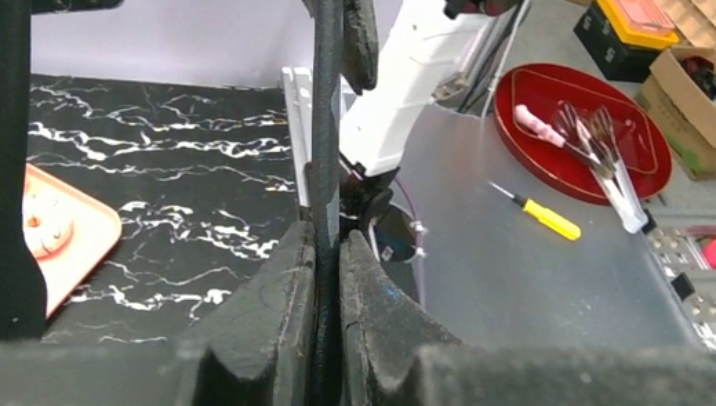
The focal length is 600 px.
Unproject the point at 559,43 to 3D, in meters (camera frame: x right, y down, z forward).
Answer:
(0.922, -0.731, 2.722)

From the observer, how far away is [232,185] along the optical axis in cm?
74.0

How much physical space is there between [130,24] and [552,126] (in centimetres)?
63.5

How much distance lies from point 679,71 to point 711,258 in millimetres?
1729

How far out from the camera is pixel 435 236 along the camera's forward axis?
773mm

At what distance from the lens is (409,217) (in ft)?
2.541

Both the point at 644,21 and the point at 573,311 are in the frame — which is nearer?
the point at 573,311

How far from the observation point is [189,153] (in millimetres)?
751

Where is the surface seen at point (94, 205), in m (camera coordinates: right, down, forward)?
(-0.296, 0.002, 0.659)

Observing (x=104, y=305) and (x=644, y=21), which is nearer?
(x=104, y=305)

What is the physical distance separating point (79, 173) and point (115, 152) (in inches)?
2.03

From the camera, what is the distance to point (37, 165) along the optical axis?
2.226 ft

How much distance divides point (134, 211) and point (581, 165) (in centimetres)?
63.4

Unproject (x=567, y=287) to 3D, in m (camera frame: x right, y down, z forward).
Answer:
(0.267, 0.107, 0.778)

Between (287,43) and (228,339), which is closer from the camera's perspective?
(228,339)

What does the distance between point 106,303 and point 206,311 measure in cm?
10.0

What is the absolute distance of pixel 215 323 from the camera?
87 millimetres

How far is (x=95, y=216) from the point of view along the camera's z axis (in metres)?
0.656

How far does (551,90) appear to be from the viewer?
1.001m

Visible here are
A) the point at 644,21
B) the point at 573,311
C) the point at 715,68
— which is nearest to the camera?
the point at 573,311

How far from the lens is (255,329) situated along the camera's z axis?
8.3cm

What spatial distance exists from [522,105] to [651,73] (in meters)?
1.916

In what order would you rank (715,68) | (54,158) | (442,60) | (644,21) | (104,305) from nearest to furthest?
(442,60) < (104,305) < (54,158) < (715,68) < (644,21)
